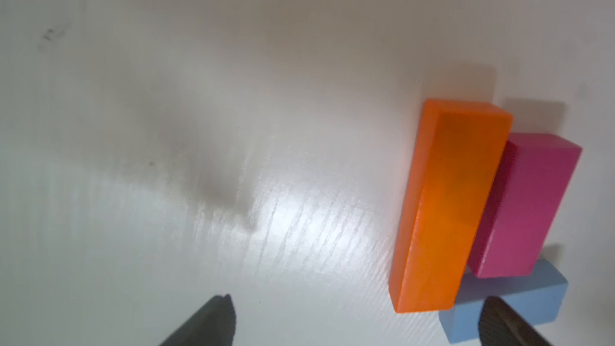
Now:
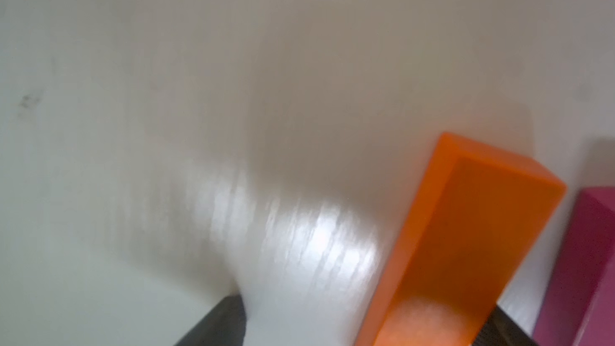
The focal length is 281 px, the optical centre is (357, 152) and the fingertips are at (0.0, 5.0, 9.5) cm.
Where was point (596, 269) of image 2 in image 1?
[502, 185]
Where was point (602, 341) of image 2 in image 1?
[505, 240]
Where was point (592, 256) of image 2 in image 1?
[500, 178]
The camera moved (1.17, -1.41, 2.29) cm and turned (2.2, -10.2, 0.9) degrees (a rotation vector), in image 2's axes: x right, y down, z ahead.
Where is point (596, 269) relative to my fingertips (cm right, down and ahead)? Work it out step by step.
In image 1: (502, 185)
Lens distortion: small
Without the rotation = (502, 185) rotated by (-2.2, 10.2, -0.9) degrees = (574, 198)
Disparity in y = 198 - 269 = -71 px
Pixels from centre = 198 - 152 = 46 px
Depth = (focal length * move down - pixels from centre * move ahead) / disparity = (281 * (-1.41) - 46 * 2.29) / (-71) = (-396.21 - 105.34) / (-71) = -501.55 / (-71) = 7.1 cm
Right of the camera ~ 6.0 cm
Down from the camera ~ 2.7 cm
From the fingertips = (right, down, depth) - fingertips = (6.0, 2.7, 7.1) - (0.0, 5.0, 9.5) = (6.0, -2.3, -2.4) cm
Is that point where the fingertips would close? no
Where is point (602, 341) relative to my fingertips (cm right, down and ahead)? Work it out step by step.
In image 1: (505, 240)
Lens distortion: small
Without the rotation = (505, 240) rotated by (-2.2, 10.2, -0.9) degrees = (581, 261)
Disparity in y = 261 - 341 = -80 px
Pixels from centre = 261 - 152 = 109 px
Depth = (focal length * move down - pixels from centre * move ahead) / disparity = (281 * (-1.41) - 109 * 2.29) / (-80) = (-396.21 - 249.61) / (-80) = -645.82 / (-80) = 8.1 cm
Right of the camera ~ 7.1 cm
Down from the camera ~ 5.1 cm
From the fingertips = (right, down, depth) - fingertips = (7.1, 5.1, 8.1) - (0.0, 5.0, 9.5) = (7.1, 0.1, -1.4) cm
Is that point where the fingertips would close? no
